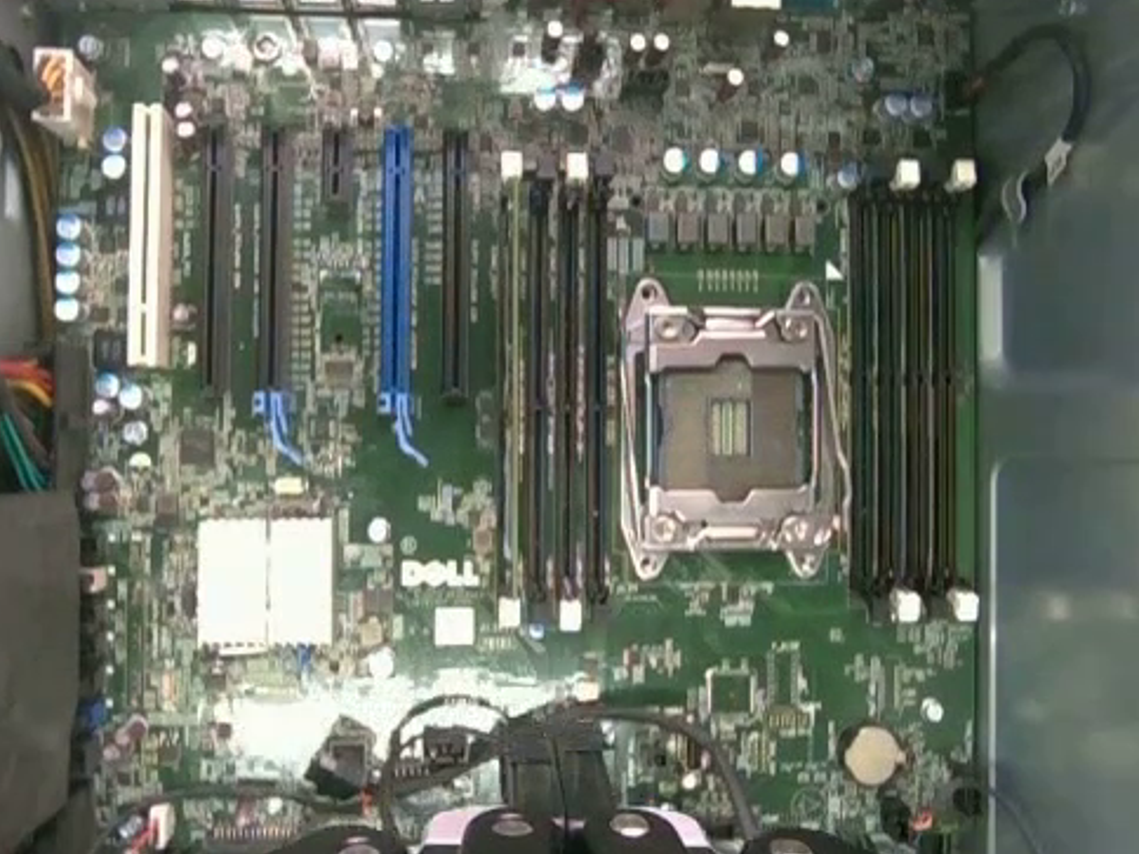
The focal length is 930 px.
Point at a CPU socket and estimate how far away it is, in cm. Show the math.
Position in the image: (735, 466)
Edge pixels: (735, 309), (735, 549)
Apparent size = 549 - 309 = 240 px
True size ≈ 8.3 cm
Depth = focal length × true size / apparent size = 930 × 8.3 / 240 = 32.2 cm
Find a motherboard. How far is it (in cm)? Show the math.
Position in the image: (533, 344)
Edge pixels: (92, 423), (972, 413)
Apparent size = √((972 - 92)² + (423 - 413)²) = 880 px
True size ≈ 30.8 cm
Depth = focal length × true size / apparent size = 930 × 30.8 / 880 = 32.5 cm
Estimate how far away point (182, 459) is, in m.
0.315
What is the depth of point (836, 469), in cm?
32.5
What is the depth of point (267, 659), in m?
0.315
